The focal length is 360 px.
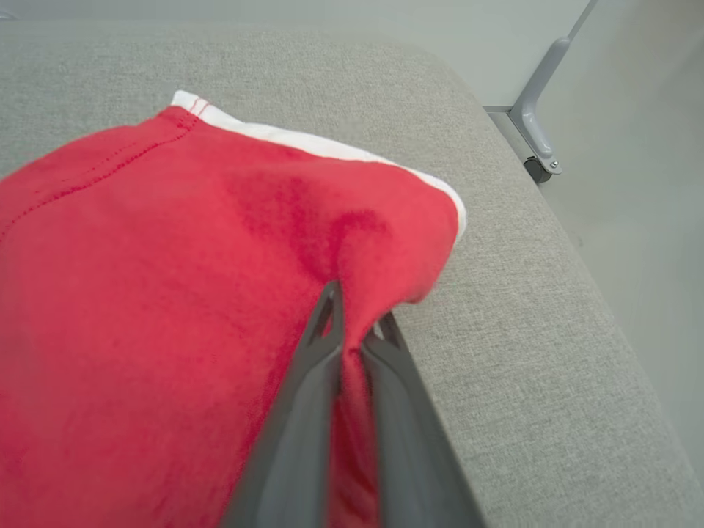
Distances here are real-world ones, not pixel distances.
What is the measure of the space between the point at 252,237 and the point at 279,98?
138mm

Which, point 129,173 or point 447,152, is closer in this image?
point 129,173

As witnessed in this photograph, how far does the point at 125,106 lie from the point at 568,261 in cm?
28.8

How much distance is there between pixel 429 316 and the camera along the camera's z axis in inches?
7.36

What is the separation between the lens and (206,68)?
9.58 inches

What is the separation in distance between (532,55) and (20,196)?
873mm

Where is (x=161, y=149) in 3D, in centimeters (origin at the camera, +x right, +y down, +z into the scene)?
(-9.5, -5.7, 17.6)

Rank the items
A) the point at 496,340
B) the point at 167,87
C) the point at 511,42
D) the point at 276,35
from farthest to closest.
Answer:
the point at 511,42
the point at 276,35
the point at 167,87
the point at 496,340

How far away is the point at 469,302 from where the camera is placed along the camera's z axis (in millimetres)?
198

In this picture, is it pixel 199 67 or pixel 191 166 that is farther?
pixel 199 67

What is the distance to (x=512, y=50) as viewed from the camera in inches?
28.08

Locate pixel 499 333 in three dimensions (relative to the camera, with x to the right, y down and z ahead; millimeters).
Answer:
(77, 36, 193)

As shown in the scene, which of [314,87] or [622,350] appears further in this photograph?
[314,87]

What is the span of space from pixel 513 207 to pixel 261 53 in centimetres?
21.9

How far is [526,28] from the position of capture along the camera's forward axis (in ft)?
2.229

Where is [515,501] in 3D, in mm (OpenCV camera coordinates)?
(69, 100, 152)

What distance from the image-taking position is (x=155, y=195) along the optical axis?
156 millimetres

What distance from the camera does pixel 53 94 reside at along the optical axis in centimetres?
19.8

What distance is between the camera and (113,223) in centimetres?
14.7

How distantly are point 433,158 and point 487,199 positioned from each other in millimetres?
47

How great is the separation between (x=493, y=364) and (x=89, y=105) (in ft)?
0.867

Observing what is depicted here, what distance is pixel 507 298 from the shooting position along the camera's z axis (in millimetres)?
206

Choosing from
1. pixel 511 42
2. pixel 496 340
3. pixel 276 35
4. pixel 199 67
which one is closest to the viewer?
pixel 496 340
